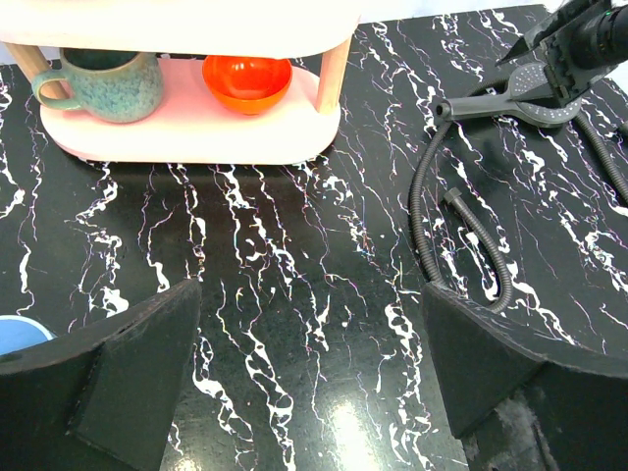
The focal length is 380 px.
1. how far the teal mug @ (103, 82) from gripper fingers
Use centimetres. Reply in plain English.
41.2 centimetres away.
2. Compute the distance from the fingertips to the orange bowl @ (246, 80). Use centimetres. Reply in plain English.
The gap is 43.5 centimetres.
